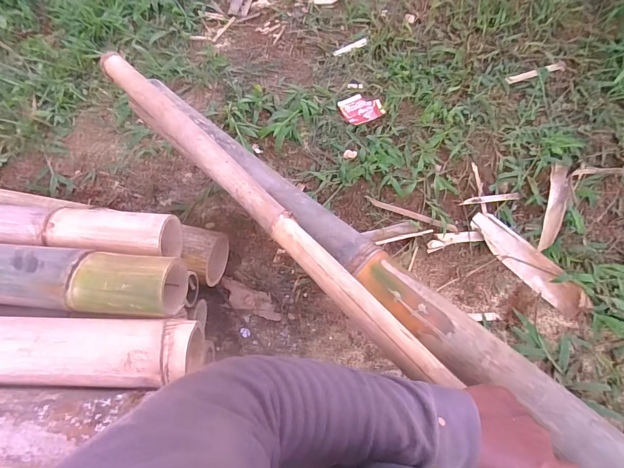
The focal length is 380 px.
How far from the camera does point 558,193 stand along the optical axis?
0.724 m

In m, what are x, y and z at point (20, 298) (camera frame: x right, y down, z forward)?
(-0.365, 0.081, 0.473)

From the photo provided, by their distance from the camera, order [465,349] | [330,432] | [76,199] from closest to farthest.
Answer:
[330,432] < [465,349] < [76,199]

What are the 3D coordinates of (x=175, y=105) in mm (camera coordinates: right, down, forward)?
(-230, -217, 638)

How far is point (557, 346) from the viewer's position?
24.60 inches

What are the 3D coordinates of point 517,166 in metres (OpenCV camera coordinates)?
(0.412, -0.135, 0.757)

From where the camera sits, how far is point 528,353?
2.066ft

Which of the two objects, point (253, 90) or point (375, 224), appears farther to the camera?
point (253, 90)

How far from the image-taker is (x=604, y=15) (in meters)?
0.947

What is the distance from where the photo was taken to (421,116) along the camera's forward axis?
0.810 m

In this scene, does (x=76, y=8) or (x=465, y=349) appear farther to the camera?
(x=76, y=8)

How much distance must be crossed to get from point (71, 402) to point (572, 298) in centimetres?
74.1

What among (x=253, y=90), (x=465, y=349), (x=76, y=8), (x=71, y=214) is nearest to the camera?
(x=465, y=349)

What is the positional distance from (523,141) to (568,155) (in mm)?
87

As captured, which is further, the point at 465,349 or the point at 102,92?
the point at 102,92

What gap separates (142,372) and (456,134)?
717mm

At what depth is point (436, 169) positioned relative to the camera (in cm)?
76.1

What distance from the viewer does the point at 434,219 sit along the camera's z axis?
2.336 feet

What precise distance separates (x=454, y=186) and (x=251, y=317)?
1.532 ft

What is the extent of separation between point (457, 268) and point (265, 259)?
35.4 cm

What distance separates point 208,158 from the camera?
1.876 feet

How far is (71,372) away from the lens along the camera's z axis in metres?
0.404

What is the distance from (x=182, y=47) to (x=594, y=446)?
3.354 feet
